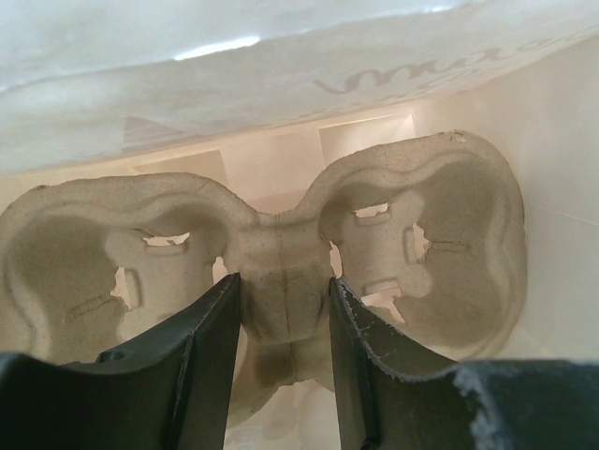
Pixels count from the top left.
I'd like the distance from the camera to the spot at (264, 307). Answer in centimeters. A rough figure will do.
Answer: 14cm
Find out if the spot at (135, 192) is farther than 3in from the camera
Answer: yes
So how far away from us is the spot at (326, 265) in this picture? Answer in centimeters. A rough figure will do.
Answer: 14cm
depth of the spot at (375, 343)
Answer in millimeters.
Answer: 83mm
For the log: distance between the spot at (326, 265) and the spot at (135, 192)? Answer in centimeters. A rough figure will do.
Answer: 7cm
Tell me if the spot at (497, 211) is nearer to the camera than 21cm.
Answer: yes
